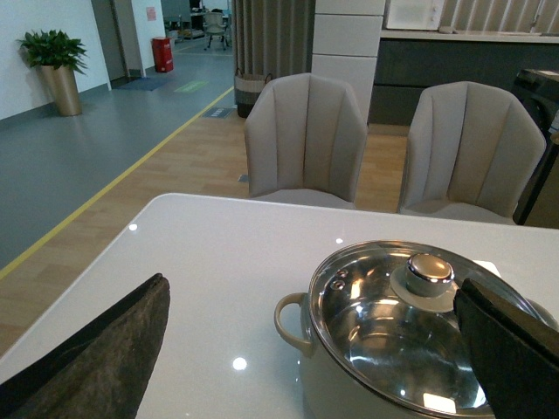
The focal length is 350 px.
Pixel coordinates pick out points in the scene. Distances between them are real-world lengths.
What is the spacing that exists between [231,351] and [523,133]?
1.253m

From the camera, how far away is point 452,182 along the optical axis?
1.430 metres

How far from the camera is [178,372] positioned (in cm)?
45.7

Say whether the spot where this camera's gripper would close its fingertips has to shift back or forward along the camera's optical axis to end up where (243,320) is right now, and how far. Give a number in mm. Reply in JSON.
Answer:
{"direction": "forward", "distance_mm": 437}

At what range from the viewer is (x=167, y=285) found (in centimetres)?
10.0

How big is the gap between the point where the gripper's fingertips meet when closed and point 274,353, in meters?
0.421

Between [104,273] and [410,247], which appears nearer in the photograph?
[410,247]

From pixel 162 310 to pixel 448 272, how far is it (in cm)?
31.0

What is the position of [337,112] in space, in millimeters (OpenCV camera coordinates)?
(224, -393, 1328)

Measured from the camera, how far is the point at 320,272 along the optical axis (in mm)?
425

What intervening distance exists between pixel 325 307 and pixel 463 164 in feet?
4.017

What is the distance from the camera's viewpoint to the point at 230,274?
639 mm

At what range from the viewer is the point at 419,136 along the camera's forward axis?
1.295 metres

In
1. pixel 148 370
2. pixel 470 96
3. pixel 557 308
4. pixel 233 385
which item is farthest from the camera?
pixel 470 96

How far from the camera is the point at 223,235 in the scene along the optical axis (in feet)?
2.462

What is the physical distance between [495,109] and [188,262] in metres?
1.216

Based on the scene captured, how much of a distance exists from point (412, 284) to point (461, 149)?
1.218 m

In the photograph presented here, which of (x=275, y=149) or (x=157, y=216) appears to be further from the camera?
(x=275, y=149)

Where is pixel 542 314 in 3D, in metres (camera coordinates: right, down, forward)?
(0.296, 0.111, 0.387)

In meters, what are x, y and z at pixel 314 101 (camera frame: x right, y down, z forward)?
(0.139, -0.440, 1.349)

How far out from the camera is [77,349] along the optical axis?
68 millimetres

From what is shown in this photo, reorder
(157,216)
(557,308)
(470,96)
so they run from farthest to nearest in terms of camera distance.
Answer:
(470,96), (157,216), (557,308)

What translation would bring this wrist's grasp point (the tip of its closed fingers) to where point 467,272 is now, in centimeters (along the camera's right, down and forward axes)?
(22.1, 4.9, 32.0)

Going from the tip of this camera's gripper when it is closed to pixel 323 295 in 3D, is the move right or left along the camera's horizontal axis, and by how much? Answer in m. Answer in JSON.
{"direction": "right", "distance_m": 0.043}

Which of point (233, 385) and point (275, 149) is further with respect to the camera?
point (275, 149)

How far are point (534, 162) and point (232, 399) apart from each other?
1290mm

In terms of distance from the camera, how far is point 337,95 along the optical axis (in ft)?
4.273
